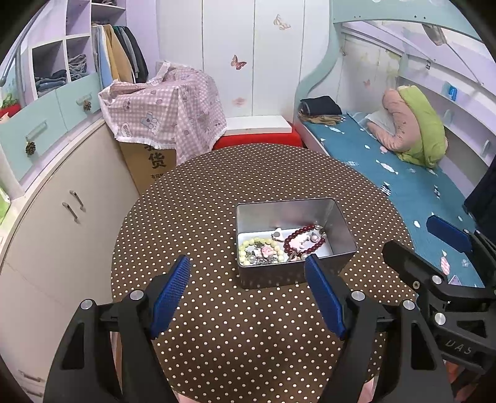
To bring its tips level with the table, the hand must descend 13.2 cm.
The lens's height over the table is 25.0 cm.
